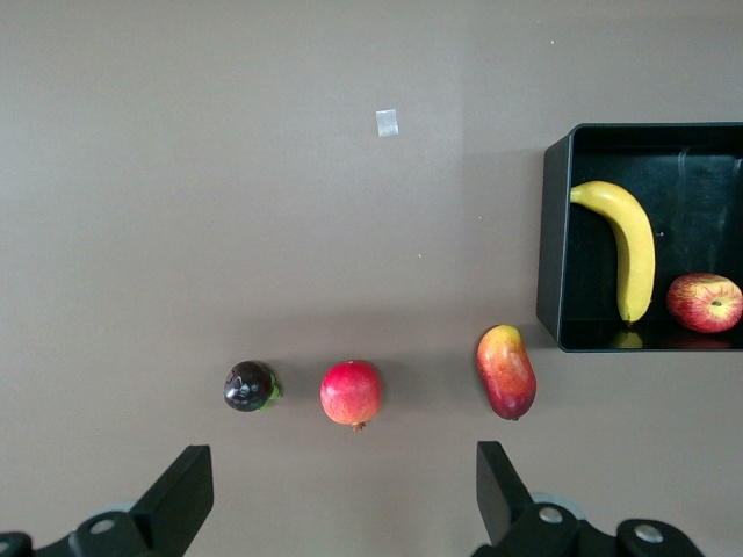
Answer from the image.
> Mirror this picture across its horizontal midline: is the banana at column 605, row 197 now left or right of centre?
Right.
> In the camera image, which one lacks the other on its left side: the red fruit at column 350, row 389 or the banana?
The red fruit.
> Turn the picture a quarter turn clockwise: would the apple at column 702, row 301 be above or below the red fruit at column 350, row 389?
Below.
> To slide the box at column 682, row 171 away from the centre of the photo, which side of it should I push, right or left?
Left.
> Sorting detections by x descending, would the box at column 682, row 171 come before or after an object sitting exactly at the image centre?
Before.
> Counting pixel rows from the top of the image, which of the banana or the apple has the lower row index?
The banana.
